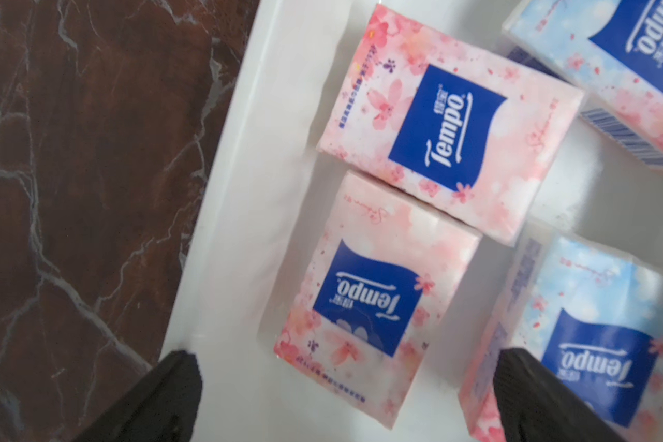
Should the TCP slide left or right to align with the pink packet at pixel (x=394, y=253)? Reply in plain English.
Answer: Going by the photo, right.
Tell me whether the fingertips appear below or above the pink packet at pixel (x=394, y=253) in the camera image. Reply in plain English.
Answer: In the camera image, the fingertips are below the pink packet at pixel (x=394, y=253).
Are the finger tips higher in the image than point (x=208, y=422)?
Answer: Yes.
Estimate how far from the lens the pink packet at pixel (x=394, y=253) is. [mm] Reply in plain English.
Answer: I'd estimate 121 mm.
